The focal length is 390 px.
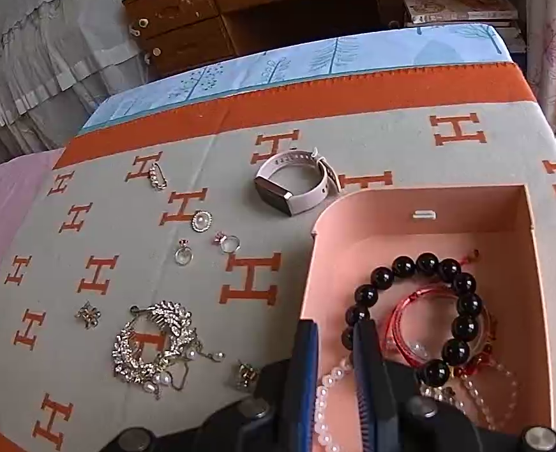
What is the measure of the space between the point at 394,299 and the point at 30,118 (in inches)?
73.51

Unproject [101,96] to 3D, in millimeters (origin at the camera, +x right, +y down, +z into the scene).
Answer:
(-721, -508, 1390)

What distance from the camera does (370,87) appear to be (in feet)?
1.312

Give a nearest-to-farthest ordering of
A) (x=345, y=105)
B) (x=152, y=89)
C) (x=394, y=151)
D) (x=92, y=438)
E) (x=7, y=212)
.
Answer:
(x=92, y=438)
(x=394, y=151)
(x=345, y=105)
(x=152, y=89)
(x=7, y=212)

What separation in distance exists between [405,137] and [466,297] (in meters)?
0.182

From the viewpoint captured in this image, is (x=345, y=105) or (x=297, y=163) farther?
(x=345, y=105)

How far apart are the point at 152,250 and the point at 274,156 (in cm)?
14.3

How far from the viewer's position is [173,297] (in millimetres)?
308

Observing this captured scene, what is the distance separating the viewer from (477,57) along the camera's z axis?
0.385 meters

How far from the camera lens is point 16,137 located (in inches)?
63.52

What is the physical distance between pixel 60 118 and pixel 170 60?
603mm

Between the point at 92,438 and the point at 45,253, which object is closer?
the point at 92,438

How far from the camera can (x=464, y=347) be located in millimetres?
179

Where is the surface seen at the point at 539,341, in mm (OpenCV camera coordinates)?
(129, 59, 158)

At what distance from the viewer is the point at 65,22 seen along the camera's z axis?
1175 millimetres

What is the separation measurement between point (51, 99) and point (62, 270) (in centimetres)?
140.1

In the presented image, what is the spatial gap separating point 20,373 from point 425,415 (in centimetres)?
40.4

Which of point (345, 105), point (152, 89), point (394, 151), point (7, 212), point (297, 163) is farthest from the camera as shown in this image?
point (7, 212)

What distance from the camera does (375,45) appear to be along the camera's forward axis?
0.467 metres

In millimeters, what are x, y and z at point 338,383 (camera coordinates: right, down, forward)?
(34, 93, 216)

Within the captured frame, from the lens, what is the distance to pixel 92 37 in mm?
1199

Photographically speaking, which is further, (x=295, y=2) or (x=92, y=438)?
(x=295, y=2)

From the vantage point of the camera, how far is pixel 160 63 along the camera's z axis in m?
1.332
